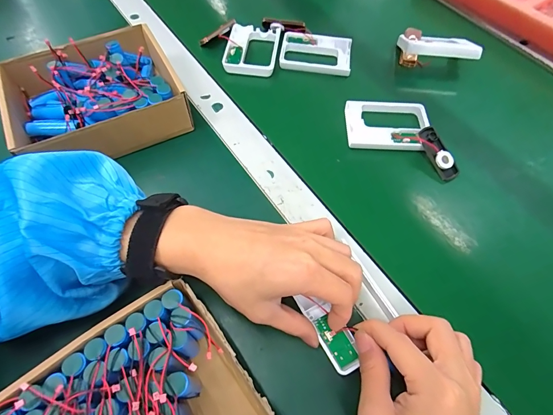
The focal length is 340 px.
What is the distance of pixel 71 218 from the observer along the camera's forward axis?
0.694 ft

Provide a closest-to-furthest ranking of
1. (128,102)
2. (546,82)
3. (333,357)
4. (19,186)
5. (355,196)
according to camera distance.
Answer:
(19,186), (333,357), (128,102), (355,196), (546,82)

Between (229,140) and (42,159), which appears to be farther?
(229,140)

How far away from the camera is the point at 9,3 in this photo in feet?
1.707

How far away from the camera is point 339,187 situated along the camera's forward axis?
0.372 metres

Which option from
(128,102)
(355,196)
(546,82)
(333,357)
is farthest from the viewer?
(546,82)

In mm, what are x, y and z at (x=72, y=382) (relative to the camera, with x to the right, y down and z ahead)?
(-128, 110, 210)

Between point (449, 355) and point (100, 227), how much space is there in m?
0.245

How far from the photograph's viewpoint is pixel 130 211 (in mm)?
240

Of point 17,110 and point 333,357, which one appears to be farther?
point 17,110

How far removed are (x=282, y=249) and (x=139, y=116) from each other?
210mm

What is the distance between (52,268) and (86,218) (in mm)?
41

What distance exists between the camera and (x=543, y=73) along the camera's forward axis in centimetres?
46.8

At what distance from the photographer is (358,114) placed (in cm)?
40.5

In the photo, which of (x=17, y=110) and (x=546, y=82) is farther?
(x=546, y=82)

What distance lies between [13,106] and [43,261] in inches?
10.66

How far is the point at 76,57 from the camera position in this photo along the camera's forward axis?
391 mm

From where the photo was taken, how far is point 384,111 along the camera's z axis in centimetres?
41.6

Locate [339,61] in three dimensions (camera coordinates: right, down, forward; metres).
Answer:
(0.085, -0.198, 0.456)

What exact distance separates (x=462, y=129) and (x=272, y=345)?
0.331 m

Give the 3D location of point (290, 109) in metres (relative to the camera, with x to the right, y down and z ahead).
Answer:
(0.017, -0.125, 0.427)

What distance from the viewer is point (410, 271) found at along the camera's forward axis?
345mm

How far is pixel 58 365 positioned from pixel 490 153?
1.491ft
